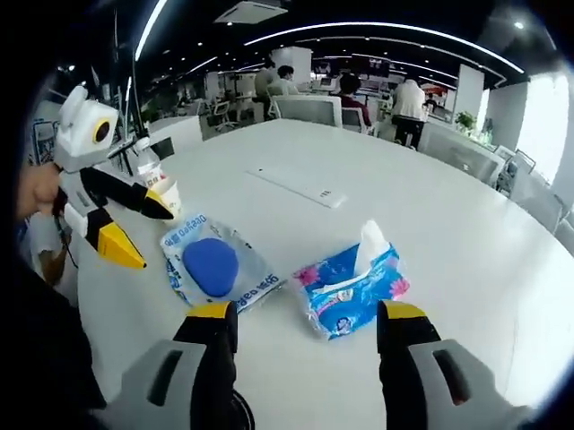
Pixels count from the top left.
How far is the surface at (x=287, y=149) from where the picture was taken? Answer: 63.0cm
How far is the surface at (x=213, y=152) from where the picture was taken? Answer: 64.5cm
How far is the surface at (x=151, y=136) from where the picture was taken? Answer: 144.0cm
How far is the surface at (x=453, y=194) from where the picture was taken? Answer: 44.0cm
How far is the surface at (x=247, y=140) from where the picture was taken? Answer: 73.9cm
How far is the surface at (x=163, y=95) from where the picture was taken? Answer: 317.5cm
